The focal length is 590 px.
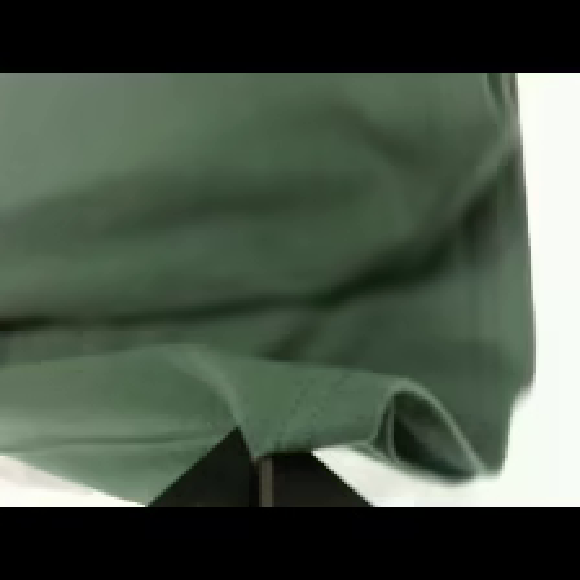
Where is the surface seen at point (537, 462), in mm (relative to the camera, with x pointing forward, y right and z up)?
(222, 106, -52)

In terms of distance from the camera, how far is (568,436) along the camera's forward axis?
0.213 meters

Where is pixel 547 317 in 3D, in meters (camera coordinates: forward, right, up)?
(0.205, 0.102, 0.002)

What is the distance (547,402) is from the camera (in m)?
0.214

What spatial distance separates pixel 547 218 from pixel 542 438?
0.265 feet

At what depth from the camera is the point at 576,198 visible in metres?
0.189

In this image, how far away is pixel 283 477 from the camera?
148 millimetres

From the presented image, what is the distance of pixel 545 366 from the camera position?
0.210 metres

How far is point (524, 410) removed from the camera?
0.219 metres

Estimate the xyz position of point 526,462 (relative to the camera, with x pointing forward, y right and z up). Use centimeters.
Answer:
(22.4, 10.4, -5.3)

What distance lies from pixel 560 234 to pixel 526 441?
0.078 meters

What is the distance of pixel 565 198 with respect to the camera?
0.624 ft

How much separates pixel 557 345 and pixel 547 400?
0.83 inches

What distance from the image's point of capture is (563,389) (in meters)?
0.209

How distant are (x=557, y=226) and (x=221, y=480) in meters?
0.137

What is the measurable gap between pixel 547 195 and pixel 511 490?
0.113 meters

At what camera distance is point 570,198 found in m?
0.189
